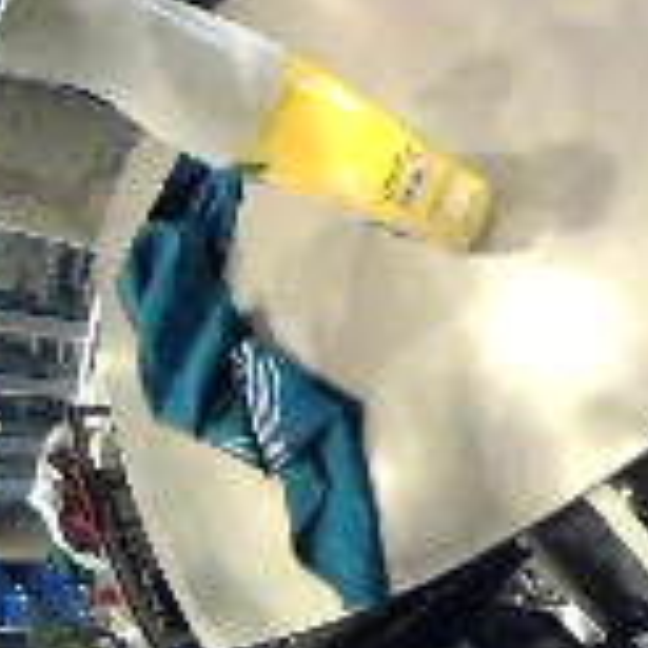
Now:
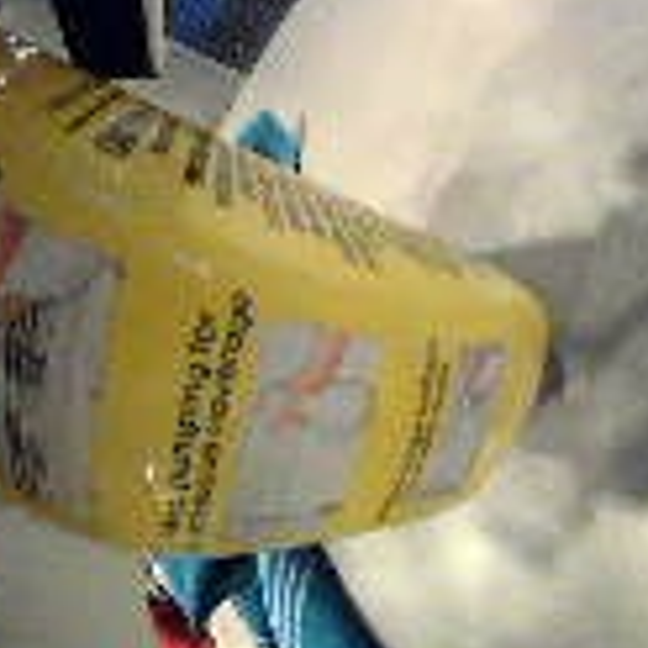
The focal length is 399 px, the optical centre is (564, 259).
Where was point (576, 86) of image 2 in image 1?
[412, 60]
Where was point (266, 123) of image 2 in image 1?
hidden
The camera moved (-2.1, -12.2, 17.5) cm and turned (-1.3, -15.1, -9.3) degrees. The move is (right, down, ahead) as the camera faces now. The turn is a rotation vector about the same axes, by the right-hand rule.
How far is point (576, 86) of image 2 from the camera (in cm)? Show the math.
Match in image 1: (412, 60)
Lens distortion: too large to triangulate
Depth by eye ≈ 14.5 cm
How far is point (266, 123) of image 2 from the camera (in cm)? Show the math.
Match in image 1: hidden, so can't triangulate
Depth by eye ≈ 26.7 cm
